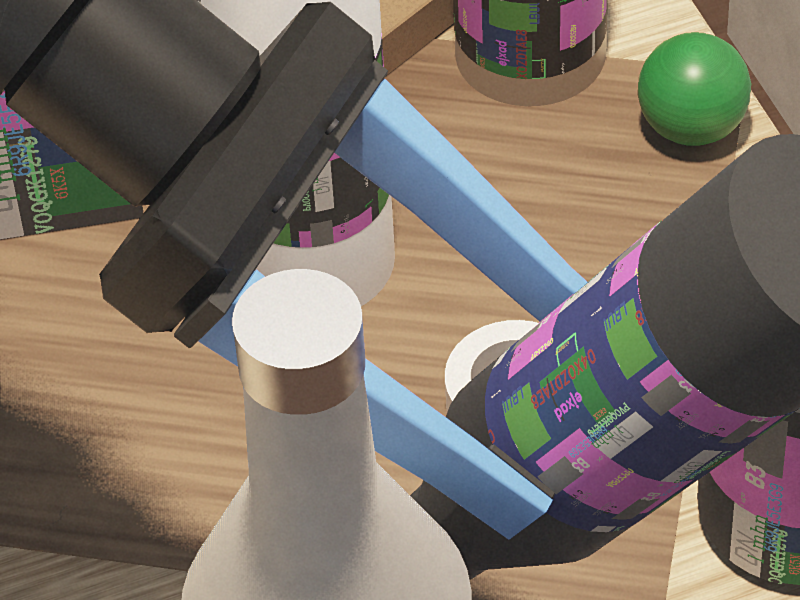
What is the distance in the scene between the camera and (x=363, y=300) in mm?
1064

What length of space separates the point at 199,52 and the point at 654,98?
0.354m

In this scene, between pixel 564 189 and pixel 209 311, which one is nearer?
pixel 209 311

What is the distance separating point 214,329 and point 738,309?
0.142m

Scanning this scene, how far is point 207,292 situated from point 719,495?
26.5 centimetres

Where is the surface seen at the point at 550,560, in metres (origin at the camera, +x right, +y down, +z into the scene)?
(0.042, 0.072, 0.809)

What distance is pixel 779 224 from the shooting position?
71.6 cm

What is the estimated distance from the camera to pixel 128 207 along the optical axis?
1092mm

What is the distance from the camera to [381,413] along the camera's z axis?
768 millimetres

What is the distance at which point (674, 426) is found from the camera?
74.5cm

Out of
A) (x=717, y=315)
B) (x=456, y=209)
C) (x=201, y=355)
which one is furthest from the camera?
(x=201, y=355)

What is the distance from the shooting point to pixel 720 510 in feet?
3.175

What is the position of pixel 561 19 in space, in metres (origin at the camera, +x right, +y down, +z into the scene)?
(0.061, -0.106, 1.095)

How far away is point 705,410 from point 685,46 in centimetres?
37.1

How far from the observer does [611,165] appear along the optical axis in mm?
1106

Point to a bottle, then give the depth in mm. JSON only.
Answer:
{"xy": [646, 369], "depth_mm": 738}

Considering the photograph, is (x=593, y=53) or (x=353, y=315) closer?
(x=353, y=315)

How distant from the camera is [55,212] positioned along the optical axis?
108.7 cm
